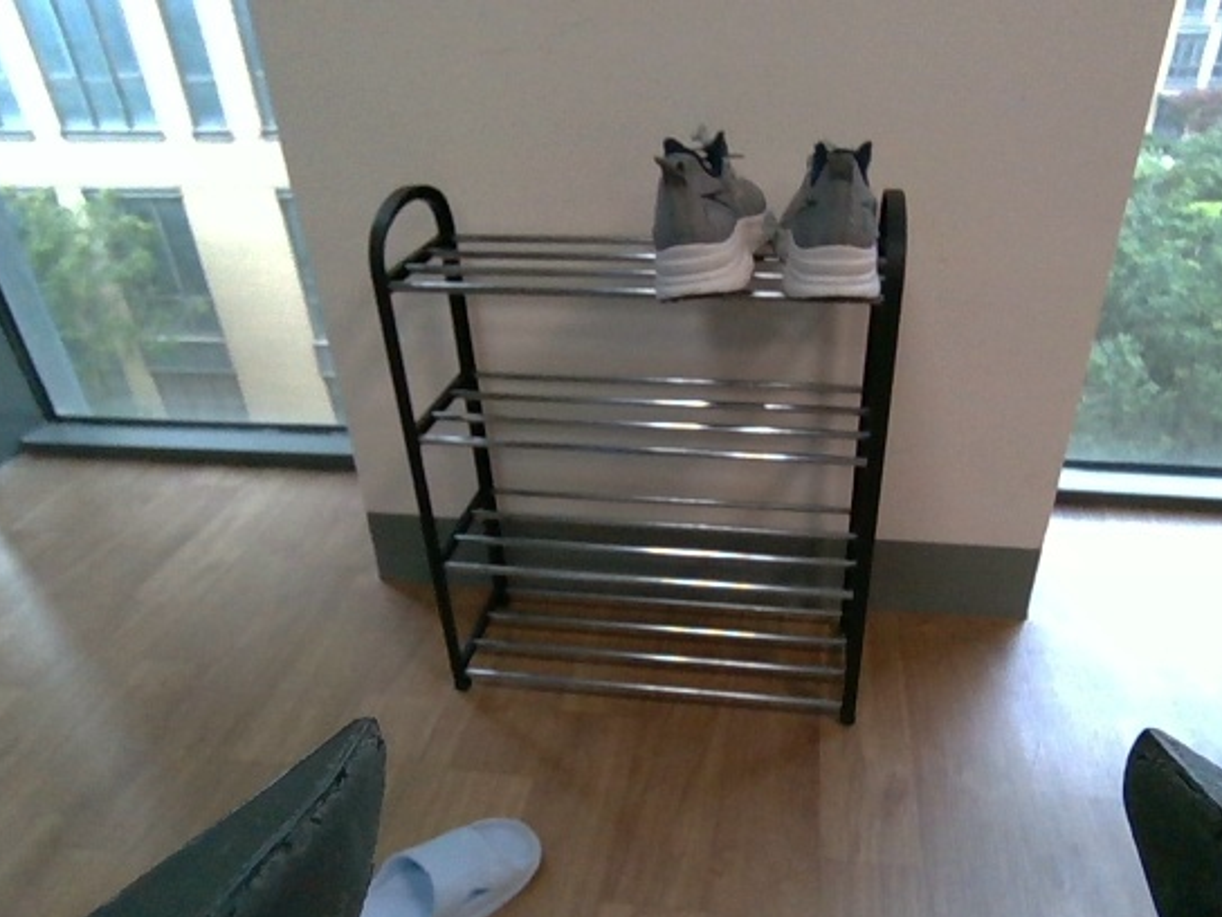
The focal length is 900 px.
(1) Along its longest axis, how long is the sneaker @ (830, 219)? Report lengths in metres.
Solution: 0.117 meters
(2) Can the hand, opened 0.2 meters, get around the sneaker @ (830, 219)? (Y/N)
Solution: Y
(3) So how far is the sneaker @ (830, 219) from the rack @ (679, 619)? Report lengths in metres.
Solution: 0.580 meters
